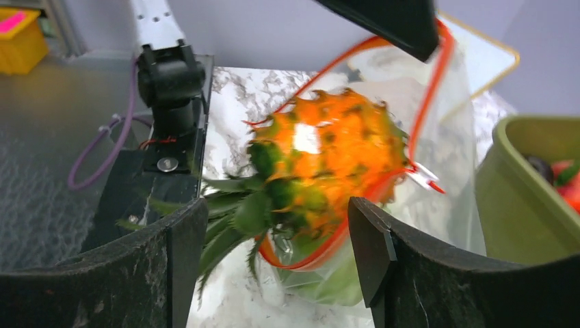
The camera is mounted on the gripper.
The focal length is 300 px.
How far forward, along the gripper's axis, is the bin at (530, 222) from the tips of the jaws? Report lengths in inches.
2.2
Is the bin at (530, 222) leftward or rightward of the gripper?
right
